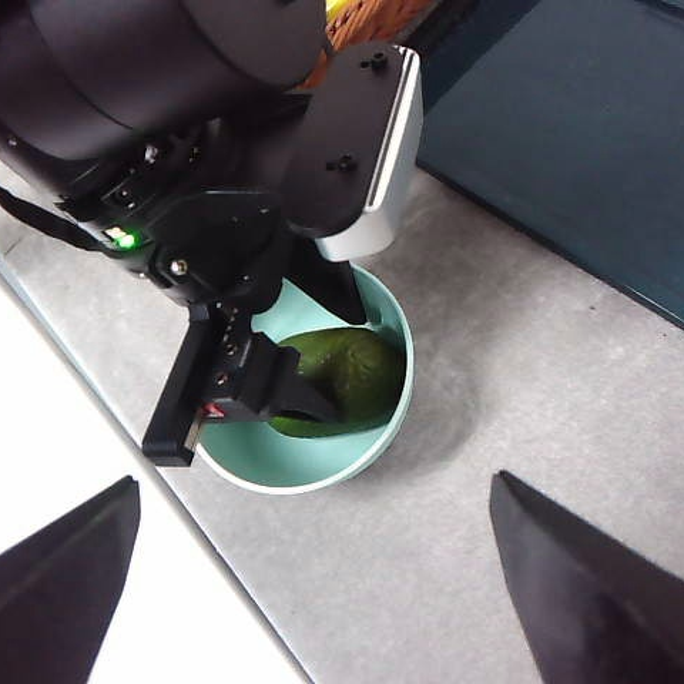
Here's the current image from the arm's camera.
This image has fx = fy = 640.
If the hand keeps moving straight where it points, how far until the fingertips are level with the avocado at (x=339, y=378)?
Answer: 0.168m or so.
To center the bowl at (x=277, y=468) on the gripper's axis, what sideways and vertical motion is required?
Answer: Shift 0.020m left and 0.104m down.
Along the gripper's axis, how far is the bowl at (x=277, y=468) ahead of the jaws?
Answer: Something like 0.173m.
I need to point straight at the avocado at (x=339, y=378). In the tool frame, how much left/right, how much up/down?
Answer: Shift 0.011m right and 0.053m down.
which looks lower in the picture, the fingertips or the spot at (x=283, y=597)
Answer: In the picture, the spot at (x=283, y=597) appears lower than the fingertips.
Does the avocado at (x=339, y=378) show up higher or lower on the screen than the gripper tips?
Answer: In the image, the avocado at (x=339, y=378) appears higher than the gripper tips.
